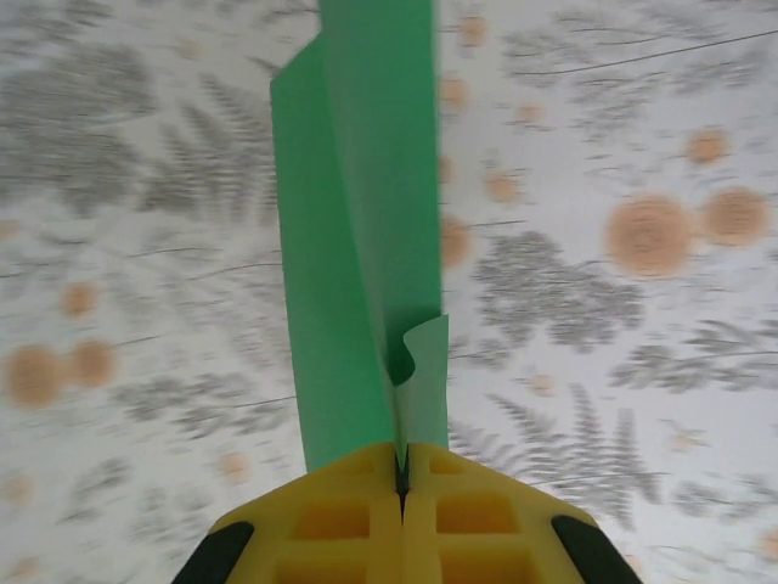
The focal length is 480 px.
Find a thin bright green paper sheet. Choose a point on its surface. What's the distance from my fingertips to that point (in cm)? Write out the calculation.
Where the fingertips would meet: pixel (402, 466), depth ≈ 9.4 cm
Thin bright green paper sheet: pixel (355, 128), depth ≈ 25.9 cm
Forward = object depth − fingertip depth = 25.9 − 9.4 = 16.5 cm
Right of the fingertips ≈ -2.2 cm
Down from the fingertips ≈ -12.4 cm
Total distance = √(forward² + right² + down²) = √(16.5² + (-2.2)² + (-12.4)²) = 20.8 cm
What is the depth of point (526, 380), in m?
0.246
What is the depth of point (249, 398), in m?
0.265
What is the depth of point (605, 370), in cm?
24.1
